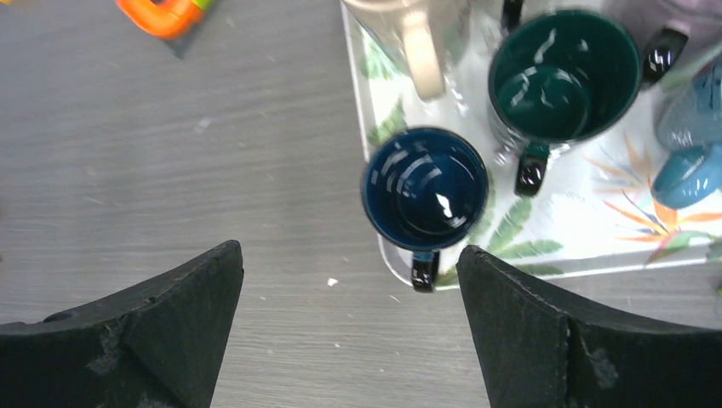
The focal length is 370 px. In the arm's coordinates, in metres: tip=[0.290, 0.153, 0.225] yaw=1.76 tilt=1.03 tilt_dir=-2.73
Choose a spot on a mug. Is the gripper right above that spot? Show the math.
Mug: pixel (425, 180)
Going straight down, the gripper lands at: (407, 252)
Offset right in the picture ~ 0.006 m
Offset up in the picture ~ 0.061 m
Picture right, in the arm's axes = (cos(yaw), sin(yaw)) = (cos(1.76), sin(1.76)) = (-0.188, 0.982)
Picture up, in the arm's axes = (-sin(yaw), cos(yaw)) = (-0.982, -0.188)
Move = offset right * picture right + offset up * picture up = 0.006 * (-0.188, 0.982) + 0.061 * (-0.982, -0.188) = (-0.061, -0.006) m
Target = tip + move = (0.290, 0.153) + (-0.061, -0.006) = (0.229, 0.147) m
Distance to move = sqrt((-0.061)**2 + (-0.006)**2) = 0.061 m
Lined up (within 0.02 m)? 0.061 >= 0.02, so no
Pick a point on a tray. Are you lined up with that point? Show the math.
Tray: pixel (593, 227)
Going straight down, the gripper lands at: (407, 252)
Offset right in the picture ~ 0.135 m
Offset up in the picture ~ 0.021 m
Picture right, in the arm's axes = (cos(yaw), sin(yaw)) = (cos(1.76), sin(1.76)) = (-0.188, 0.982)
Picture up, in the arm's axes = (-sin(yaw), cos(yaw)) = (-0.982, -0.188)
Move = offset right * picture right + offset up * picture up = 0.135 * (-0.188, 0.982) + 0.021 * (-0.982, -0.188) = (-0.046, 0.129) m
Target = tip + move = (0.290, 0.153) + (-0.046, 0.129) = (0.244, 0.282) m
Distance to move = sqrt((-0.046)**2 + 0.129**2) = 0.137 m
Lined up (within 0.02 m)? 0.137 >= 0.02, so no
